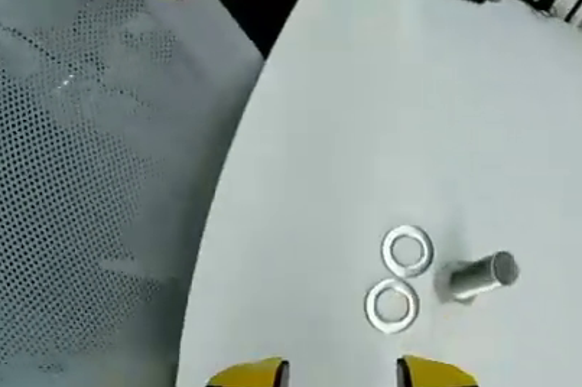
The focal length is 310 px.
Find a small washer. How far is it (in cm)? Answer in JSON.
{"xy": [405, 231], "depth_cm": 20.8}
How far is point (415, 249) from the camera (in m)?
0.20
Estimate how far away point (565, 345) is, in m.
0.18
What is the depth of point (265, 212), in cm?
21.4
